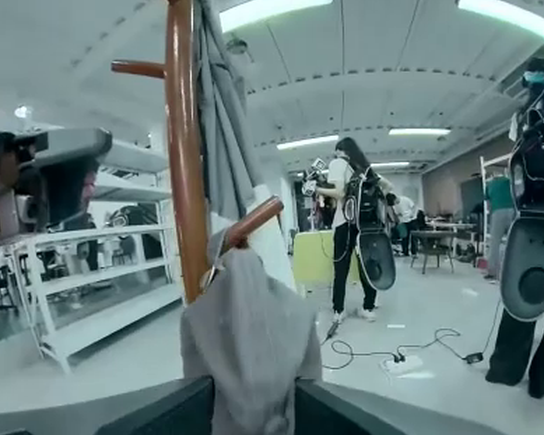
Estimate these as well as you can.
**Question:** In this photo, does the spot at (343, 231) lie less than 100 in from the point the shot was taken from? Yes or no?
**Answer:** yes

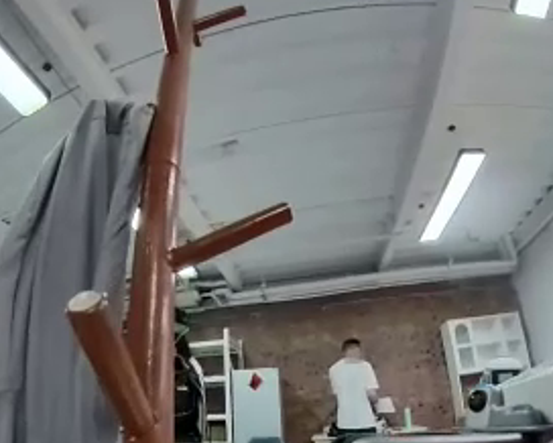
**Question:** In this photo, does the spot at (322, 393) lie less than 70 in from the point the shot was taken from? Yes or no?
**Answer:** no

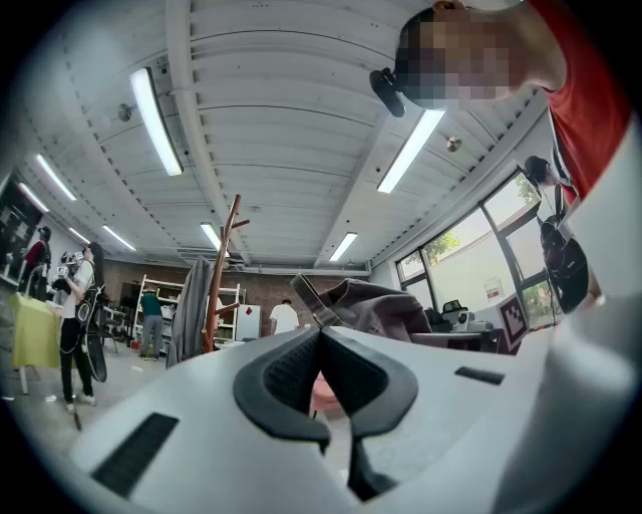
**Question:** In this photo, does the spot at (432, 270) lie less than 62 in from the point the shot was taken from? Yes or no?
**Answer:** no

